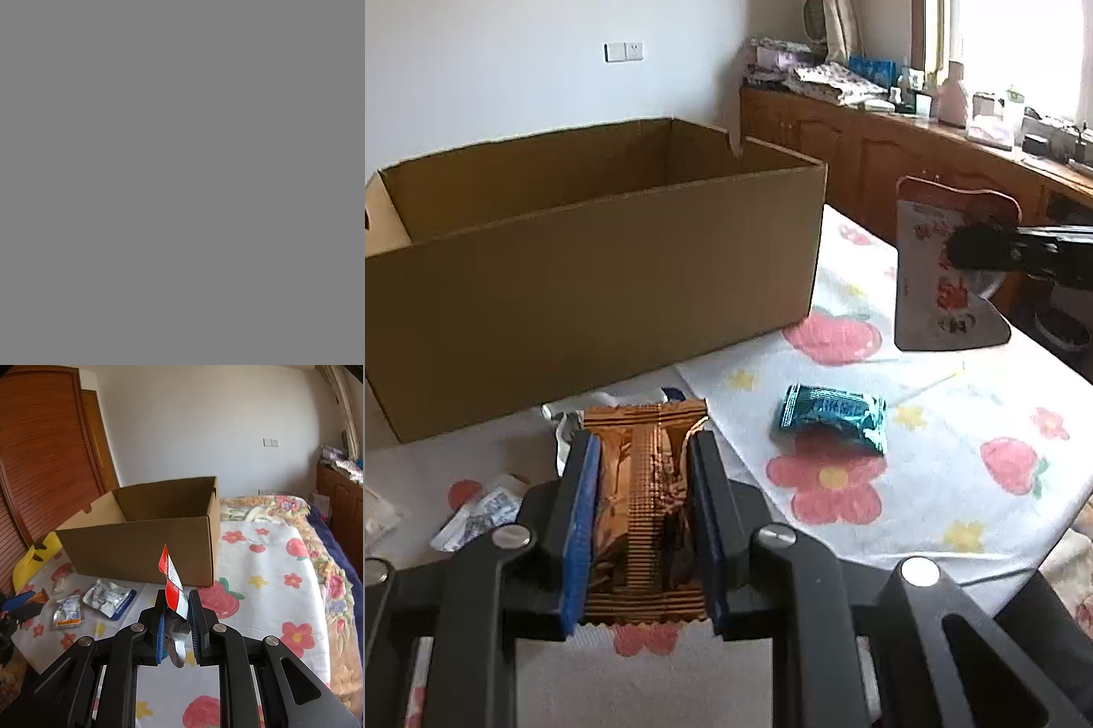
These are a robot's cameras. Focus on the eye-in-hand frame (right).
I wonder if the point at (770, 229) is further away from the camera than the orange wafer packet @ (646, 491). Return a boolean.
true

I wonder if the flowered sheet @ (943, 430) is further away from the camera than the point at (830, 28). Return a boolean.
false

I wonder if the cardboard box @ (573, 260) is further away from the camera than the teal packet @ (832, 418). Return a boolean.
false

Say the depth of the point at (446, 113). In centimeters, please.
144.3 cm

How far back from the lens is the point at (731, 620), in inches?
2.7 in

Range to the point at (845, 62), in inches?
67.9 in

